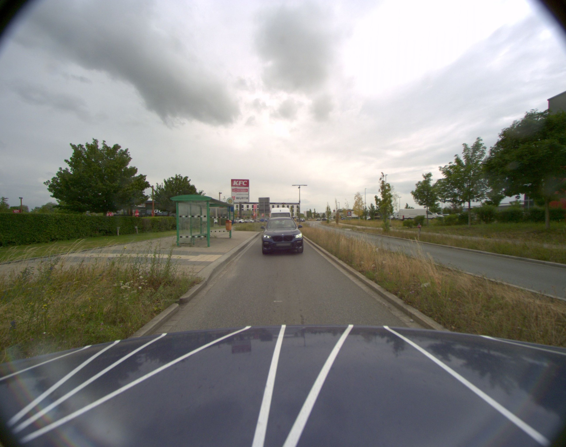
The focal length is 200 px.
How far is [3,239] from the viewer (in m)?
8.15

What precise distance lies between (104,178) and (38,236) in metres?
5.45

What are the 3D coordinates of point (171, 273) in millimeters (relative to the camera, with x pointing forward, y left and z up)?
(4596, 2602, -1103)

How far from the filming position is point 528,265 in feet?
24.1

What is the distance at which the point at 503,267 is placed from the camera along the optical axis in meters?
6.96

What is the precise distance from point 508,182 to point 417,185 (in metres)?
10.6

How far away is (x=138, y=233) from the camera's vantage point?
52.4 ft

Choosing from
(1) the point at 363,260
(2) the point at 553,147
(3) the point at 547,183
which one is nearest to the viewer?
(1) the point at 363,260

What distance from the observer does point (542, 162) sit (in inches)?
467

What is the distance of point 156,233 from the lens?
58.7ft

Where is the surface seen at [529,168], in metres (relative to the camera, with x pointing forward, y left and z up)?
(12.44, -15.37, 3.60)

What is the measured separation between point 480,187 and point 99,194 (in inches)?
1139

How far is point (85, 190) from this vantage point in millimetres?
12176

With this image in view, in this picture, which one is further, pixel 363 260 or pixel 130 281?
pixel 363 260

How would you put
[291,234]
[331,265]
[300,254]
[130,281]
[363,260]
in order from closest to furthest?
[130,281] < [363,260] < [331,265] < [291,234] < [300,254]

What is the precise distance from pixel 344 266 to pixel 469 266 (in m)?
4.67

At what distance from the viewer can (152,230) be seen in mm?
17670

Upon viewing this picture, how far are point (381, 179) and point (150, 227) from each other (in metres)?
22.2

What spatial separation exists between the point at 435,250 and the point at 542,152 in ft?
29.4

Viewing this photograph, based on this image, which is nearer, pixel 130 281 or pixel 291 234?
pixel 130 281

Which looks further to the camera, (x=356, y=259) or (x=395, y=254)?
(x=395, y=254)

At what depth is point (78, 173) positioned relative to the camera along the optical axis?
1162cm

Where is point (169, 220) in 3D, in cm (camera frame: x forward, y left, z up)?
(2030, 1169, 55)
